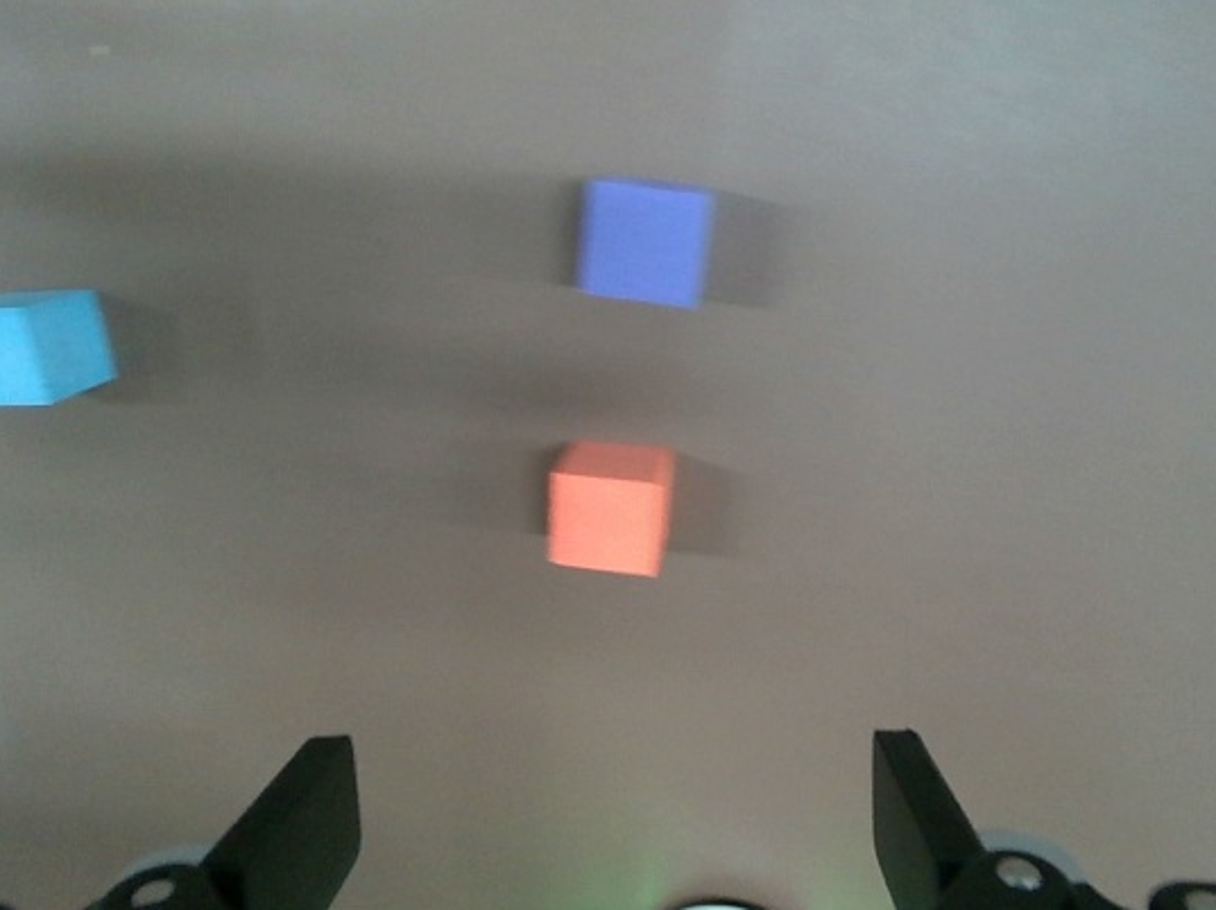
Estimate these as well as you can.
Q: If this photo were mirrored left to right, would the blue block located at <21, 347> end up on the right half?
A: Yes.
Q: To keep a napkin apart from the blue block located at <21, 347>, which side of the photo, left or right, should it be placed on?
A: Right.
Q: In standard image coordinates, where y grows downward, which of the blue block located at <21, 347> or the orange block located at <610, 492> has the smaller y value?
A: The blue block.
Q: A graduated filter darkens the photo progressively toward its top edge. Which of the blue block located at <21, 347> or the orange block located at <610, 492> gets darkened more?
A: The blue block.
